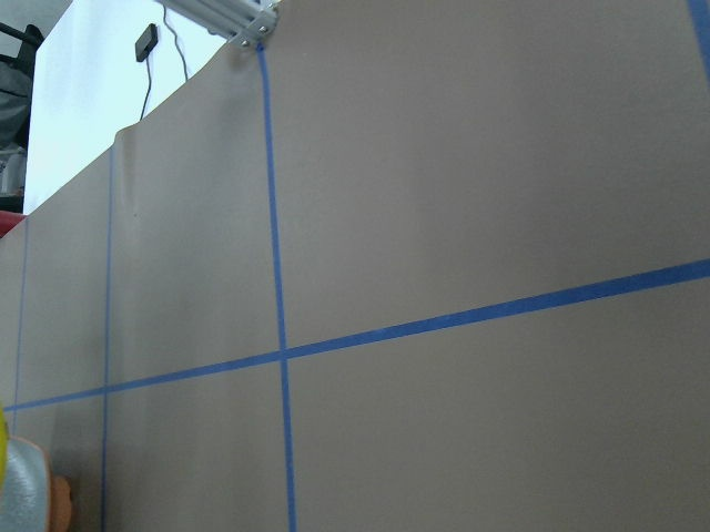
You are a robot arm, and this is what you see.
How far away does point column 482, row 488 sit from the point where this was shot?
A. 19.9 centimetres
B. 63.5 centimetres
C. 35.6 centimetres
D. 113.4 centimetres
C. 35.6 centimetres
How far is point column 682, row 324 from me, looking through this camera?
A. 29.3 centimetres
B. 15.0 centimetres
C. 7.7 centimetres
A. 29.3 centimetres
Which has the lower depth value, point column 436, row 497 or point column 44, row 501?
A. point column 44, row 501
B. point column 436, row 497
B. point column 436, row 497
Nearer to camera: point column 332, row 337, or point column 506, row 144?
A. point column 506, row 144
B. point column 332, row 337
A. point column 506, row 144
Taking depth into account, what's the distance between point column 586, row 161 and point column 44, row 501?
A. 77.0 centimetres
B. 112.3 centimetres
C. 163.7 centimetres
A. 77.0 centimetres
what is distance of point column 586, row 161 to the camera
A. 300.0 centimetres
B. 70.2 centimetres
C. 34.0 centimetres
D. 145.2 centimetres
C. 34.0 centimetres
